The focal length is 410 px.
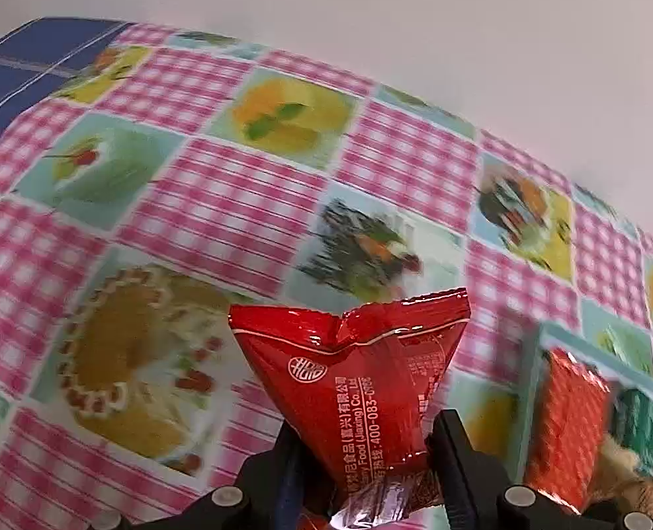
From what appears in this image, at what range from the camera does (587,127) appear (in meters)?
0.375

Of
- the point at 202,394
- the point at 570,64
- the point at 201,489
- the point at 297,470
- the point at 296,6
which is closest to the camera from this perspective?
the point at 297,470

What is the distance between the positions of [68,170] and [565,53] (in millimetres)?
476

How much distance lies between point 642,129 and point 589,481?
392mm

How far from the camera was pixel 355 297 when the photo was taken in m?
0.272

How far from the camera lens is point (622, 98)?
0.333 meters

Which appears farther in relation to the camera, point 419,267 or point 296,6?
point 296,6

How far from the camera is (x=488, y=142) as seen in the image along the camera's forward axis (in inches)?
15.88

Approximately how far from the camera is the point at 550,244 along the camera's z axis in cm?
35.5

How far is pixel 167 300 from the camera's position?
0.240m

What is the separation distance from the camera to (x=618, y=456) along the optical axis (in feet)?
0.669

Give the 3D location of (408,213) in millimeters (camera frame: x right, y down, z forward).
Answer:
(67, -43, 329)

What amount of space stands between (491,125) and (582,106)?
110 mm

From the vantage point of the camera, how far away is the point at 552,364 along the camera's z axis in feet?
0.783

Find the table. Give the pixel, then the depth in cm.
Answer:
(282, 205), 30.3 cm

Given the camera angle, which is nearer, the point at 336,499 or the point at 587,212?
the point at 336,499

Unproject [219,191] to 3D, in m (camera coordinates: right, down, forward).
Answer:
(-0.081, -0.056, 0.299)

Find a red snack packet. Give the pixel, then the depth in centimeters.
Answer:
(364, 379), 9.6 centimeters

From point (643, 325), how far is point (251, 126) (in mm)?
446
